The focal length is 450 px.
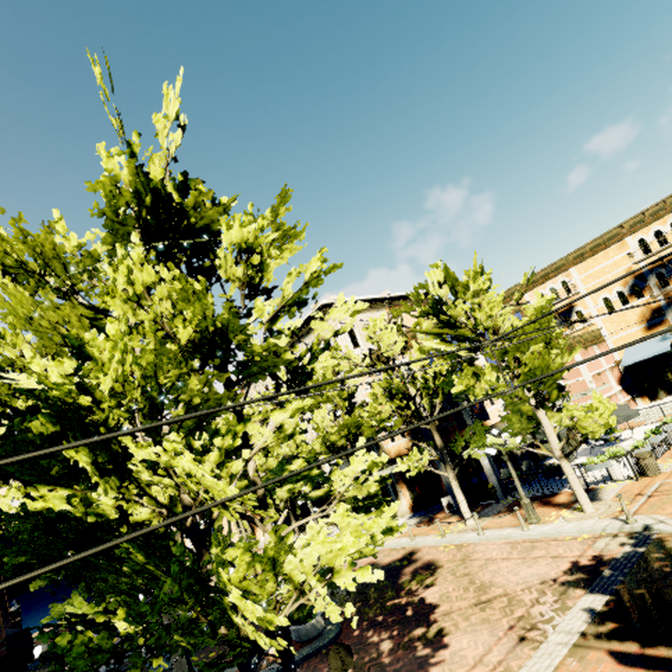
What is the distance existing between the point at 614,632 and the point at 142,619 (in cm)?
880

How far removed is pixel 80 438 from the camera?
4.96 m

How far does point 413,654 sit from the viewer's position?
10187mm

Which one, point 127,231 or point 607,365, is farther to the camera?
point 607,365

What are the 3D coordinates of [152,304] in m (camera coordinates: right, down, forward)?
(-2.58, -0.43, 6.32)

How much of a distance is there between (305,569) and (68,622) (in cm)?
353

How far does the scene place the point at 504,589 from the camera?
11896mm

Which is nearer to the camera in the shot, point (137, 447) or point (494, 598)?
point (137, 447)

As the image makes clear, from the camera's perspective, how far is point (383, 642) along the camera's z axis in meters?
11.4

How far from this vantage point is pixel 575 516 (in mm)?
15076

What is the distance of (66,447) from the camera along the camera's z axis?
228 centimetres

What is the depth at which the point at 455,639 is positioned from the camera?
1018cm

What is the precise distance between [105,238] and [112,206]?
1.76 feet

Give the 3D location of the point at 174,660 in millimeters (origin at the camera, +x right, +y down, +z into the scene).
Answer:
(-4025, 8107, 10561)

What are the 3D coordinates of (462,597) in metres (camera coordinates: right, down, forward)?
(3.67, 7.58, 12.35)

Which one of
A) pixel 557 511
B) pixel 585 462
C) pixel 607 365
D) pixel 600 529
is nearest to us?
pixel 600 529

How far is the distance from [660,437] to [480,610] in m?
12.5

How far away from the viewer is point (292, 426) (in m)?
7.13

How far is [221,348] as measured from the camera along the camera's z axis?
7100 mm

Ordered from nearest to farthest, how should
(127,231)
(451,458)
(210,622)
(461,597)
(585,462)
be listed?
(210,622) < (127,231) < (461,597) < (585,462) < (451,458)

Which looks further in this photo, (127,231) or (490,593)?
(490,593)

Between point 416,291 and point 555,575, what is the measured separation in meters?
9.74

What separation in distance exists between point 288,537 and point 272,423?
29.6m
